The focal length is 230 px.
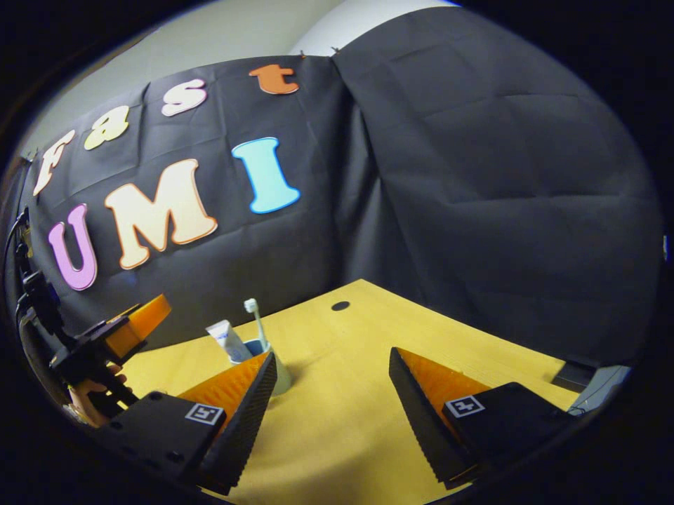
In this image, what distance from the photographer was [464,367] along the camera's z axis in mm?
247

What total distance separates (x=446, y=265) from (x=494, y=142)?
515 millimetres

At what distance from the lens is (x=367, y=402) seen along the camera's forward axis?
24.1 cm

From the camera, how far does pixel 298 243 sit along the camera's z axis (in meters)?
0.748

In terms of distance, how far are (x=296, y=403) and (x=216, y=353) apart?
1.019 ft

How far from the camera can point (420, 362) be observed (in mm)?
113

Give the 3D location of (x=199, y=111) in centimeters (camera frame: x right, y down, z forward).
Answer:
(-52.2, -62.5, 57.9)

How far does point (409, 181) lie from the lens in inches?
29.79

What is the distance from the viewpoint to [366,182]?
0.825 m

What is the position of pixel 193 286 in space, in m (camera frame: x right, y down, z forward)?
(-0.459, 0.121, 0.607)

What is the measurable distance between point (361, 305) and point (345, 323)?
0.093 metres

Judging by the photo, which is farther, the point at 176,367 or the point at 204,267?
the point at 204,267

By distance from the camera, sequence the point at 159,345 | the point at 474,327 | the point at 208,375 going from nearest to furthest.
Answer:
the point at 208,375 < the point at 159,345 < the point at 474,327

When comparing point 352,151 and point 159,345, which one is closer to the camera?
point 159,345

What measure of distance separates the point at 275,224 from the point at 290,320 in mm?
355

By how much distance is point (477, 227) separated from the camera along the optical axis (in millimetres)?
594

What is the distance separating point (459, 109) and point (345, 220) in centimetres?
60.7

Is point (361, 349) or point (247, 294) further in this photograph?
point (247, 294)

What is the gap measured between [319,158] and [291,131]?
0.172 m

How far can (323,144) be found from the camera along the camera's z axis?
0.763 m

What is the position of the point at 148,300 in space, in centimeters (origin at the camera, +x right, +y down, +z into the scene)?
(-62.5, 17.6, 53.5)

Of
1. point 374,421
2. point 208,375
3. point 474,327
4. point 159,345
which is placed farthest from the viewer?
point 474,327

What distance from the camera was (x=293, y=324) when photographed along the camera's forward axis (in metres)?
0.553
